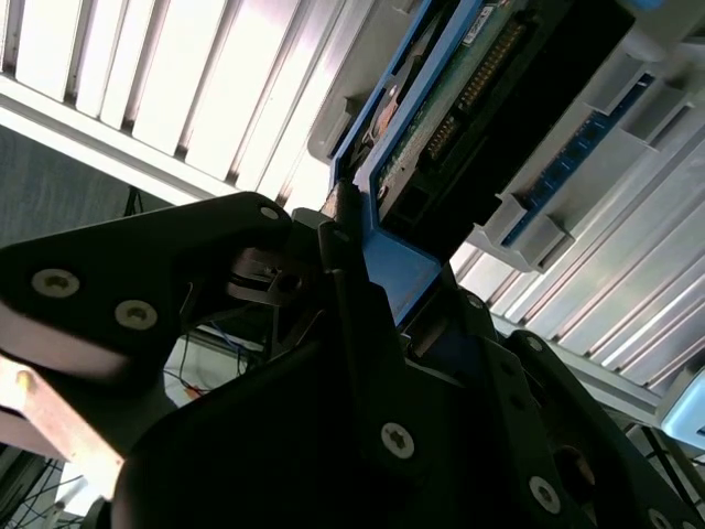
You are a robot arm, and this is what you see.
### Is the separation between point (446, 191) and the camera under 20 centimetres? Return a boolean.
true

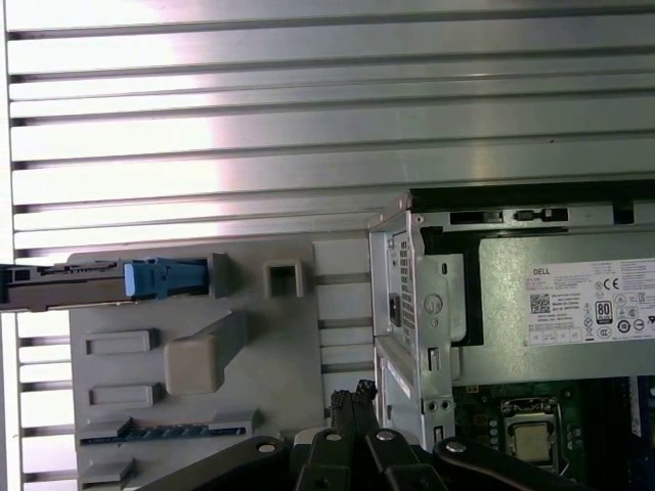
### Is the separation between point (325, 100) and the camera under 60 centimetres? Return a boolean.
true

